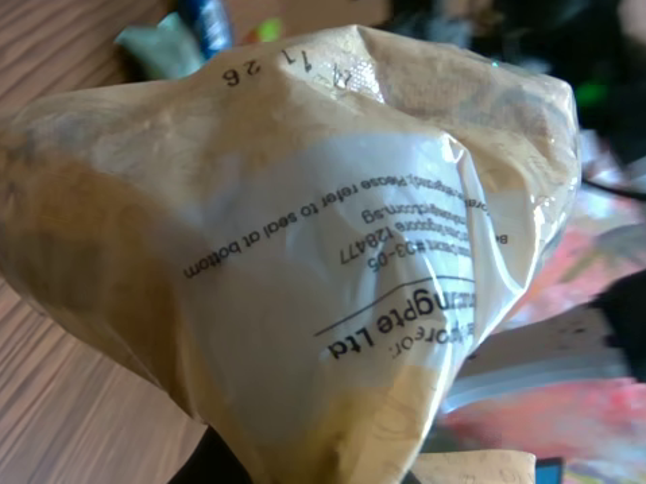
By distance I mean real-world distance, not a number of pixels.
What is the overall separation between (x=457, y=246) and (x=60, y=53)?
10.29 inches

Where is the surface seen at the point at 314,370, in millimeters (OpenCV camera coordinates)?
(-1, 21, 73)

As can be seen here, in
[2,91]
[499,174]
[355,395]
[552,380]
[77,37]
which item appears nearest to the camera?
[355,395]

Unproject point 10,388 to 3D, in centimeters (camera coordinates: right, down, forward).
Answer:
(-14.2, 6.7, 18.6)

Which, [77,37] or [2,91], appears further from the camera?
[77,37]

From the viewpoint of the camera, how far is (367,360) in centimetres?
7.3

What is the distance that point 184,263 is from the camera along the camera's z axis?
78 mm

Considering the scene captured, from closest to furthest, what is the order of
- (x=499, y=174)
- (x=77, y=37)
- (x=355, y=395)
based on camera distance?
(x=355, y=395)
(x=499, y=174)
(x=77, y=37)

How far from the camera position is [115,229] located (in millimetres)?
81

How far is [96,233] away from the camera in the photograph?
82 millimetres

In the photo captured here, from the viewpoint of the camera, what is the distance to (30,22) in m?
0.223

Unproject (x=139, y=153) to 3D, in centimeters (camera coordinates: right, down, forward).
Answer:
(-3.7, -1.8, 8.6)

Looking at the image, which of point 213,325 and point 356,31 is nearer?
point 213,325

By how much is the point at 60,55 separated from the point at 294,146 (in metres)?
0.234

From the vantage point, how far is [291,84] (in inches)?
3.58

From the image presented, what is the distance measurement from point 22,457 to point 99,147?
18.1 centimetres

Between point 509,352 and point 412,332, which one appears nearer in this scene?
point 412,332

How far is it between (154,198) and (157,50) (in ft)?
0.906

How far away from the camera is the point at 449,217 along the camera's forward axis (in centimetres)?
8.6

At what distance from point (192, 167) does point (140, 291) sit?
0.085ft

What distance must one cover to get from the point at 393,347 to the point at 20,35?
255mm

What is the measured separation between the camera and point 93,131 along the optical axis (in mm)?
88

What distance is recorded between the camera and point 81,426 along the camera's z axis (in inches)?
8.78
